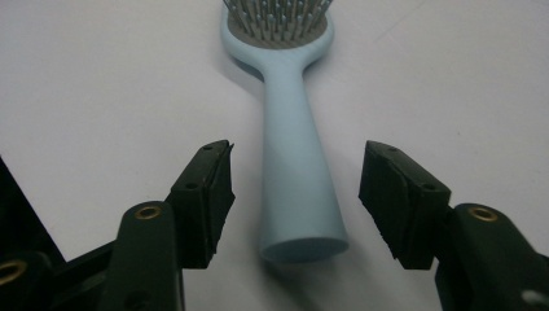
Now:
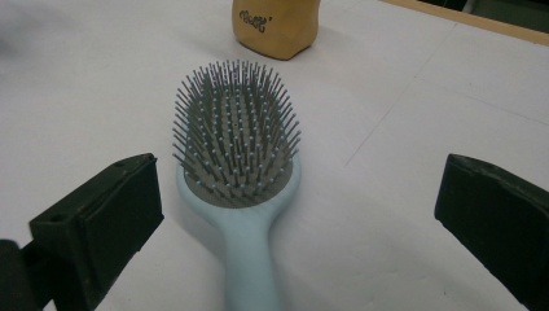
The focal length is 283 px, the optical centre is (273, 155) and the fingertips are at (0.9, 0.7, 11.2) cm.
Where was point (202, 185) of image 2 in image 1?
[245, 31]
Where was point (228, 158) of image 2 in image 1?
[267, 7]
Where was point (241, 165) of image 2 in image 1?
[281, 15]
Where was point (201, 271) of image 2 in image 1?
[241, 105]
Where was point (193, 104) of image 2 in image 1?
out of view
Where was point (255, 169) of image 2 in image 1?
[293, 20]
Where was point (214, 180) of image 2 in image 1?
[255, 27]
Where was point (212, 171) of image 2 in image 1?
[254, 19]
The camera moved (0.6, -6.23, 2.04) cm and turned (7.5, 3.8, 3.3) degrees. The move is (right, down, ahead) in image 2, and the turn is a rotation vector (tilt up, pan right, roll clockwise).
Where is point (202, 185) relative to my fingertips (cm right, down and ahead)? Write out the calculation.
In image 1: (245, 31)
Lens distortion: small
With the camera's turn undone = (245, 31) rotated by (-7.5, -3.8, -3.3) degrees = (222, 74)
Disparity in y = 74 - 185 = -111 px
Pixels from centre = 74 - 155 = -81 px
Depth = (focal length × move down - pixels from centre × move ahead) / disparity = (283 × (-6.23) - (-81) × 2.04) / (-111) = (-1763.09 - (-165.24)) / (-111) = -1597.85 / (-111) = 14.4 cm
Right of the camera = (x - centre x) × depth / focal length = (202 - 273) × 14.4 / 283 = -3.6 cm
Down from the camera = (y - centre y) × depth / focal length = (185 - 155) × 14.4 / 283 = 1.5 cm
From the fingertips = (right, down, depth) - fingertips = (-3.6, 1.5, 14.4) - (0.9, 0.7, 11.2) = (-4.5, 0.8, 3.2) cm
Between the fingers? no
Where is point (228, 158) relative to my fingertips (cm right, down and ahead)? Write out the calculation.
In image 1: (267, 7)
Lens distortion: small
With the camera's turn undone = (267, 7) rotated by (-7.5, -3.8, -3.3) degrees = (242, 52)
Disparity in y = 52 - 158 = -106 px
Pixels from centre = 52 - 155 = -103 px
Depth = (focal length × move down - pixels from centre × move ahead) / disparity = (283 × (-6.23) - (-103) × 2.04) / (-106) = (-1763.09 - (-210.12)) / (-106) = -1552.97 / (-106) = 14.7 cm
Right of the camera = (x - centre x) × depth / focal length = (228 - 273) × 14.7 / 283 = -2.3 cm
Down from the camera = (y - centre y) × depth / focal length = (158 - 155) × 14.7 / 283 = 0.2 cm
From the fingertips = (right, down, depth) - fingertips = (-2.3, 0.2, 14.7) - (0.9, 0.7, 11.2) = (-3.2, -0.5, 3.5) cm
Between the fingers? no
